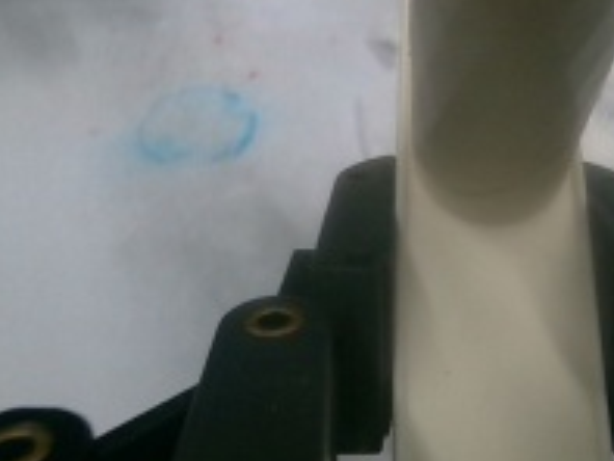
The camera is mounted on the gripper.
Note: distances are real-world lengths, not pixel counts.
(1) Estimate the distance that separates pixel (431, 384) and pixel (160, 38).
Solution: approx. 28.1 cm
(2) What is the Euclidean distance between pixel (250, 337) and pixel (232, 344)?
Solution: approx. 0.2 cm
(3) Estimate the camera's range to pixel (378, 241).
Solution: approx. 8.4 cm
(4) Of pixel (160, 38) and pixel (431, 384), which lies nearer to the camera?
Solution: pixel (431, 384)
